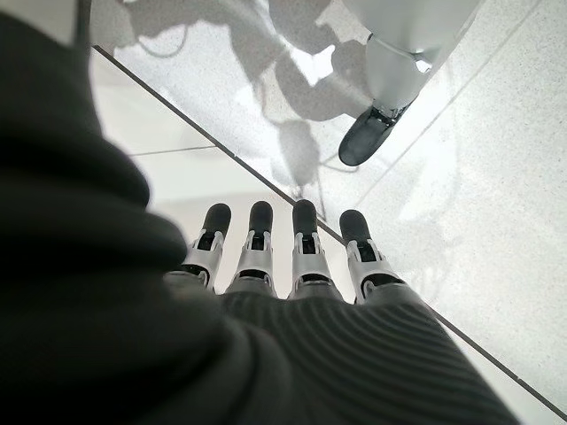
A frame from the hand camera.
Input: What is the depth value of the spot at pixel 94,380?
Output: 0.043 metres.
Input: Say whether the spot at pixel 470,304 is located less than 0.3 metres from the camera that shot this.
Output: Nope.
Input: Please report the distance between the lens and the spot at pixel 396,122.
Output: 0.512 metres.
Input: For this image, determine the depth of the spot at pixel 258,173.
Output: 0.587 metres.
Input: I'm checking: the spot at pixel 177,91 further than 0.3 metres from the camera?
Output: Yep.
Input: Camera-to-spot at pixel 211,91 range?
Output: 0.577 metres.
